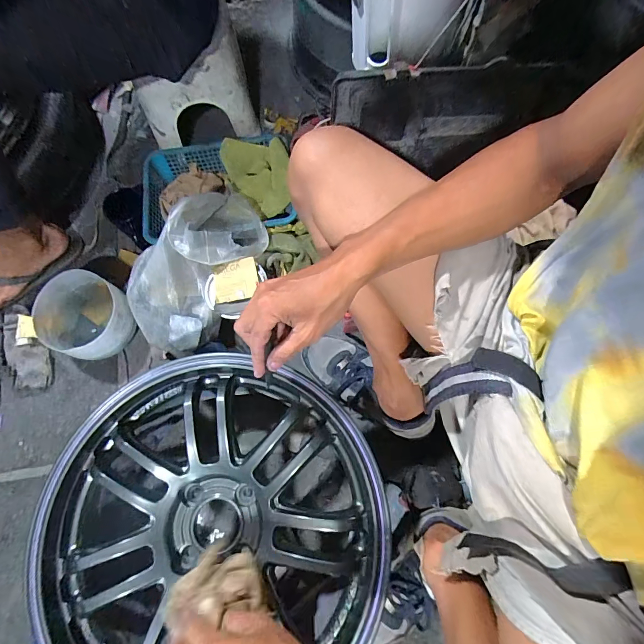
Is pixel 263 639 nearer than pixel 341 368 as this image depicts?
Yes

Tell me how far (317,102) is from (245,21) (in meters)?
0.303

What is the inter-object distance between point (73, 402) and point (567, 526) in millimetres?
769

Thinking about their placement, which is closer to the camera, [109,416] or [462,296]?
[462,296]

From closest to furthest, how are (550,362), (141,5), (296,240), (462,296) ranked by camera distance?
(550,362) < (462,296) < (141,5) < (296,240)

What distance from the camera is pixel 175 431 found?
2.154ft

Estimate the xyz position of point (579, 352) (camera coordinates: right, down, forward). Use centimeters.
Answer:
(21.7, 2.5, 30.0)

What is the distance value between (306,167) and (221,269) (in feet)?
0.931

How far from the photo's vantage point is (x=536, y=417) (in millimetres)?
323

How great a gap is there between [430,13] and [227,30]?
40.5 cm

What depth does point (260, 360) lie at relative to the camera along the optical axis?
0.382m

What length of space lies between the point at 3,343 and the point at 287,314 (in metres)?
0.709

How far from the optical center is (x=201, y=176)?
762 millimetres

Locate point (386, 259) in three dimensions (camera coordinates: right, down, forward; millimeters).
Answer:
(62, -61, 343)

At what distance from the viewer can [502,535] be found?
1.241ft

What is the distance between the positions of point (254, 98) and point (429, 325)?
73.3 centimetres

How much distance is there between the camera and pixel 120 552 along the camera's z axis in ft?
1.436

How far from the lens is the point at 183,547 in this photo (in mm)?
469

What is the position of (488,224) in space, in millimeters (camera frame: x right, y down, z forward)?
(167, -99, 356)

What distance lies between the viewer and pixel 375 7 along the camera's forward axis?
1.421 feet

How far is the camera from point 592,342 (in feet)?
0.958

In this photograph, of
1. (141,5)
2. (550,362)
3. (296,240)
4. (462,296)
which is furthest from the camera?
(296,240)

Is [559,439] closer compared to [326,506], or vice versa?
[559,439]
